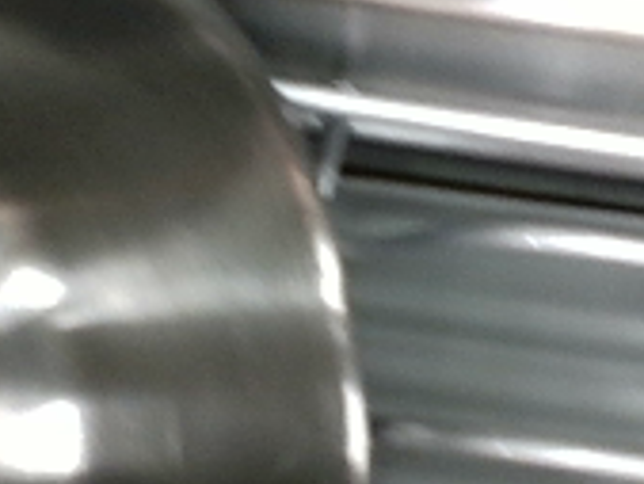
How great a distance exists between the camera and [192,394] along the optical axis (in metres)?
0.169

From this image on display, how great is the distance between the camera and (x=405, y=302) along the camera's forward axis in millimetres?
218

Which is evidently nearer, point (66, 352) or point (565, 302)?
point (66, 352)

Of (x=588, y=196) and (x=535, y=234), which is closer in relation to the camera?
(x=535, y=234)

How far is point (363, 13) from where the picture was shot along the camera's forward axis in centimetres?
14.0

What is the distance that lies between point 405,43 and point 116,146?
0.136 feet

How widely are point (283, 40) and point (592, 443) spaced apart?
10.2 cm

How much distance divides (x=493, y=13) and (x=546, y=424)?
102 millimetres

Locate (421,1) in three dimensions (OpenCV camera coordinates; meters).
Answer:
(0.011, -0.027, 0.134)

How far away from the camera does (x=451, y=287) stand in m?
0.219

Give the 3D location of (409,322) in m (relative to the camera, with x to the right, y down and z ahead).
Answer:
(0.016, 0.015, 0.217)

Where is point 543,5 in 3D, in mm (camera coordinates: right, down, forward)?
(25, -27, 135)

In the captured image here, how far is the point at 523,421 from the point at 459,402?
0.012m

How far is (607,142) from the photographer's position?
17.0 centimetres

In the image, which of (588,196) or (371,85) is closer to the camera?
(371,85)

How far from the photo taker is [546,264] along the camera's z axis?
0.721ft

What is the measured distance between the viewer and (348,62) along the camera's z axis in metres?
0.160

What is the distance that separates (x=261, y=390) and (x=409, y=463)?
5.5cm

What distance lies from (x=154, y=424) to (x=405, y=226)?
0.231ft

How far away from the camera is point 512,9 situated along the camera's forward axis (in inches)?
5.30

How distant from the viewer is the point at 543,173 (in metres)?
0.214
